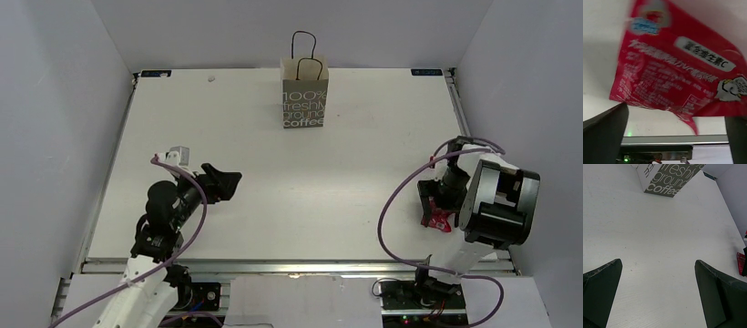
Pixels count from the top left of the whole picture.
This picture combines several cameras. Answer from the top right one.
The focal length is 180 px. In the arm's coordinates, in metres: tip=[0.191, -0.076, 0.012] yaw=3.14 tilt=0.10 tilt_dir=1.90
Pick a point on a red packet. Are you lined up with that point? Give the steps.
Red packet: pixel (683, 77)
Spot straight below the gripper: (675, 103)
Offset right in the image ≈ 0.006 m
Offset up in the image ≈ 0.056 m
Image right, in the arm's axes = (cos(yaw), sin(yaw)) = (cos(3.14), sin(3.14)) = (-1.000, 0.002)
Image up, in the arm's axes = (-sin(yaw), cos(yaw)) = (-0.002, -1.000)
Move = offset right · image right + offset up · image up = 0.006 · (-1.000, 0.002) + 0.056 · (-0.002, -1.000) = (-0.006, -0.056) m
New position = tip + move = (0.191, -0.076) + (-0.006, -0.056) = (0.185, -0.132) m
Length of the move = √((-0.006)² + (-0.056)²) = 0.056 m
Lined up (within 0.02 m)? 0.056 ≥ 0.02, so no
